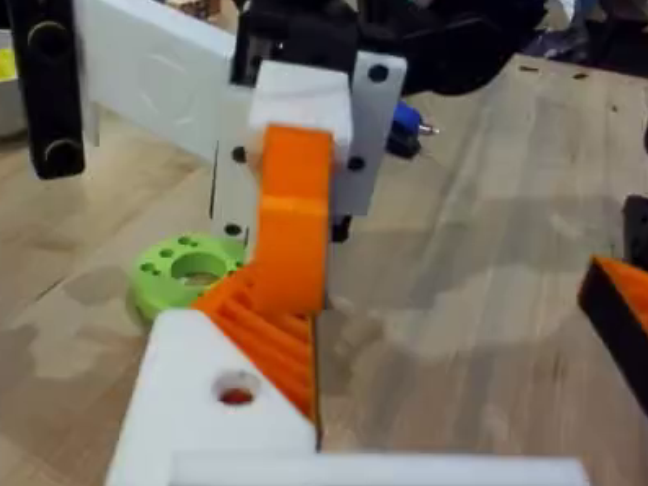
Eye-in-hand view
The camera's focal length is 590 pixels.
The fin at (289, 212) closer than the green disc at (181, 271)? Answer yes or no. Yes.
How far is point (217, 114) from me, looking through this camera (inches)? 10.2 in.
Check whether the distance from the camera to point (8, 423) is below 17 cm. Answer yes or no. No.
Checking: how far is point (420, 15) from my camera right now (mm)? 327 mm.
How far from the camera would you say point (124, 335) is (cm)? 38.1 cm.
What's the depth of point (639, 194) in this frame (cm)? 59.2 cm.
